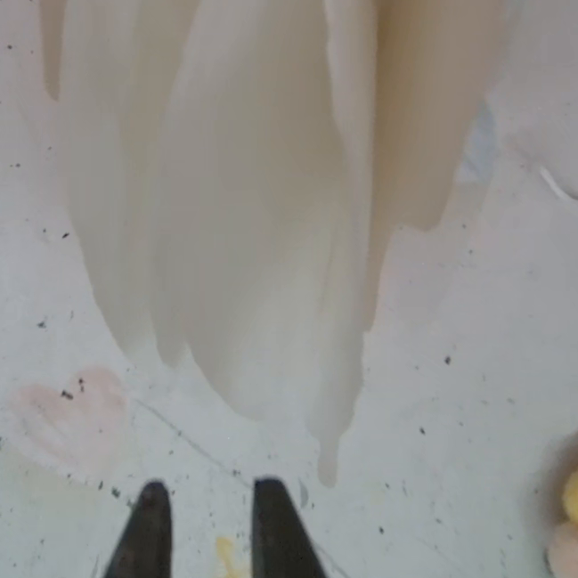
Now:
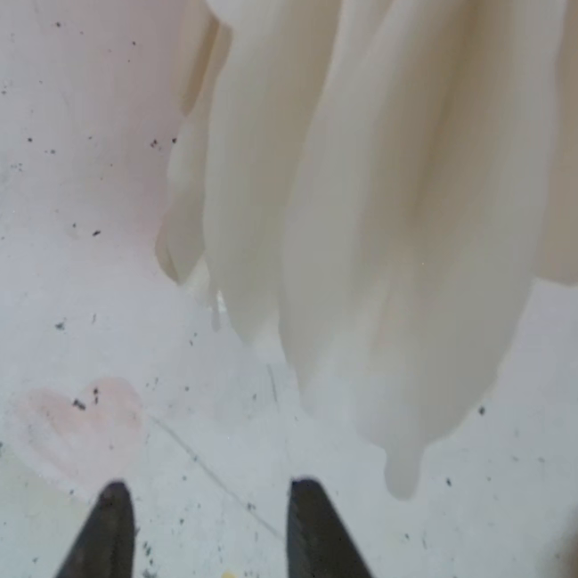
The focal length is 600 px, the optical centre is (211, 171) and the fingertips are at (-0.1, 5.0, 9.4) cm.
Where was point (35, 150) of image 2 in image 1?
[1, 166]
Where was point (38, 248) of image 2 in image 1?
[14, 256]
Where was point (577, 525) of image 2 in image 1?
[552, 458]
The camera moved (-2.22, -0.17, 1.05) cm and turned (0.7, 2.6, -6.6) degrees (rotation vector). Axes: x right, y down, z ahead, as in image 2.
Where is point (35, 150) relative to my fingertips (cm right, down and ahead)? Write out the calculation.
Match in image 1: (1, 166)
Lens distortion: small
Without the rotation = (1, 166) rotated by (-0.7, -2.6, 6.6) degrees = (-28, 147)
Parallax in x = -28 - 35 = -63 px
Pixels from centre = -28 - 211 = -239 px
Depth = (focal length * move right - pixels from centre * move ahead) / parallax = (600 * (-2.22) - (-239) * 1.05) / (-63) = (-1332 - (-250.95)) / (-63) = -1081.05 / (-63) = 17.2 cm
Right of the camera = (x - centre x) * depth / focal length = (35 - 211) * 17.2 / 600 = -5.0 cm
Down from the camera = (y - centre y) * depth / focal length = (150 - 171) * 17.2 / 600 = -0.6 cm
Offset = (right, down, depth) - fingertips = (-5.0, -0.6, 17.2) - (-0.1, 5.0, 9.4) = (-4.9, -5.6, 7.8) cm
Between the fingers? no
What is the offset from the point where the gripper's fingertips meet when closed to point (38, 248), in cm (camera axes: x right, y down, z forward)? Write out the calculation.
Match in image 1: (14, 256)
Lens distortion: small
Without the rotation = (14, 256) rotated by (-0.7, -2.6, 6.6) degrees = (-26, 240)
Parallax in x = -26 - 38 = -64 px
Pixels from centre = -26 - 211 = -237 px
Depth = (focal length * move right - pixels from centre * move ahead) / parallax = (600 * (-2.22) - (-237) * 1.05) / (-64) = (-1332 - (-248.85)) / (-64) = -1083.15 / (-64) = 16.9 cm
Right of the camera: about -4.9 cm
Down from the camera: about 2.0 cm
Offset = (right, down, depth) - fingertips = (-4.9, 2.0, 16.9) - (-0.1, 5.0, 9.4) = (-4.8, -3.0, 7.5) cm
Between the fingers? no
